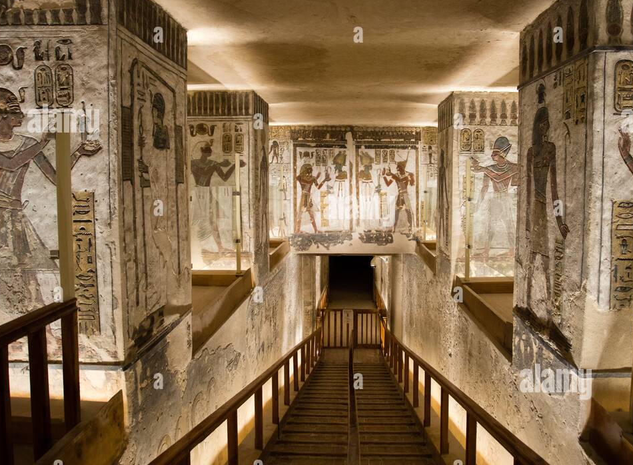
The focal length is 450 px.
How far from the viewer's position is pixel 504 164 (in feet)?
21.3

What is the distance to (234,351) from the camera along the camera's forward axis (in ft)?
19.9

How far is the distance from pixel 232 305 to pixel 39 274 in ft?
10.2

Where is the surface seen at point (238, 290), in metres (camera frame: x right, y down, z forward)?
(-1.06, 0.80, 6.37)

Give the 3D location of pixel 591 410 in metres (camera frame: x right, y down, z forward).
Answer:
(1.75, 1.14, 2.72)

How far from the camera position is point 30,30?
2.99m

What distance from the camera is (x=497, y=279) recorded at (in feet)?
20.5

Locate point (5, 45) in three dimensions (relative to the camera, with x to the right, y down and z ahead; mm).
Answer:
(-1897, -1148, 3007)

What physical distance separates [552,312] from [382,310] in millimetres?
9220

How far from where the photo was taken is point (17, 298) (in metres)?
3.10

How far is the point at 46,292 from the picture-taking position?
3.08 m

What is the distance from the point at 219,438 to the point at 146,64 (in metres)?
4.09

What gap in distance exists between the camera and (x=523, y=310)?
3.77 meters

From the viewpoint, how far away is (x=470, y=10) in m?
3.44

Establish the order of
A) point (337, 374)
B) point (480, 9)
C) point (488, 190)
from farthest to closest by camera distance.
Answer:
point (337, 374), point (488, 190), point (480, 9)

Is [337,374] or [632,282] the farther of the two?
[337,374]

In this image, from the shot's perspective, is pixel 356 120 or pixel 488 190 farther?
pixel 356 120

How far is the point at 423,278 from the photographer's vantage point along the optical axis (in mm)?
9074

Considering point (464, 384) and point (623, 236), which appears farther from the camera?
point (464, 384)

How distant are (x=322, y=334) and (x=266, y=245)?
3.69 m

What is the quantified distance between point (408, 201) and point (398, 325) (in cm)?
475

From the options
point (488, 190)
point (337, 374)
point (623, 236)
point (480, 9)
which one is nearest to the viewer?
point (623, 236)

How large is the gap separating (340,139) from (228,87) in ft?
12.5
